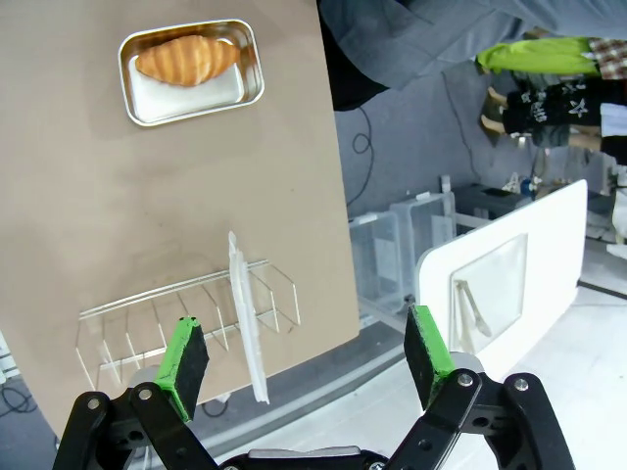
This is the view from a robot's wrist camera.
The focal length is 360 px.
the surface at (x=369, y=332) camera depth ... 197.4 cm
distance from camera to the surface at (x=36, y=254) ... 38.0 cm
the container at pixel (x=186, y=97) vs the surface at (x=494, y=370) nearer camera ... The container at pixel (x=186, y=97)
